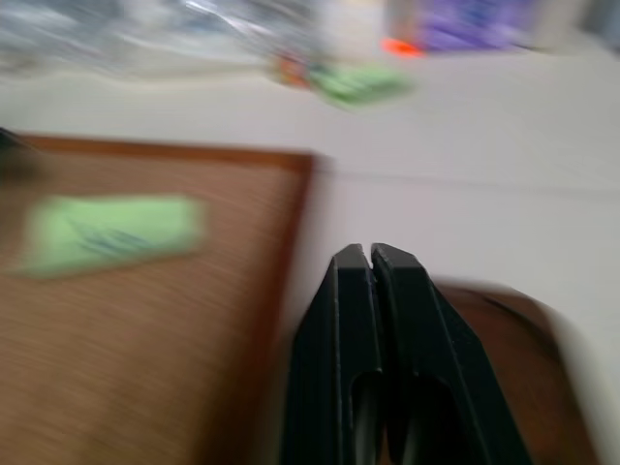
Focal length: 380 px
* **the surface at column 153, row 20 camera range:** 14 in.
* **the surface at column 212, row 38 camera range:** 15 in.
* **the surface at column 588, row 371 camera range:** 5 in.
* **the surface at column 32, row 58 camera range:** 16 in.
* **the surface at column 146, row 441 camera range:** 5 in.
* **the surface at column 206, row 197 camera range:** 8 in.
